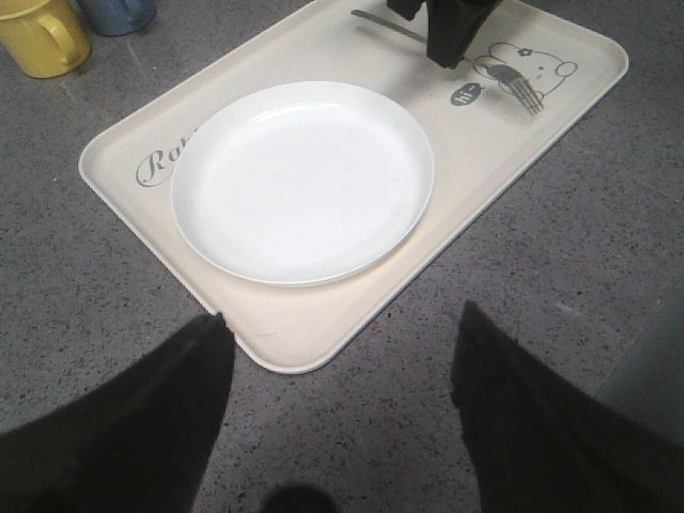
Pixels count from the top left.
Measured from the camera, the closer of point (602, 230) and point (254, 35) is point (602, 230).
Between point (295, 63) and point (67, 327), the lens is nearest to point (67, 327).
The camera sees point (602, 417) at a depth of 7.8cm.
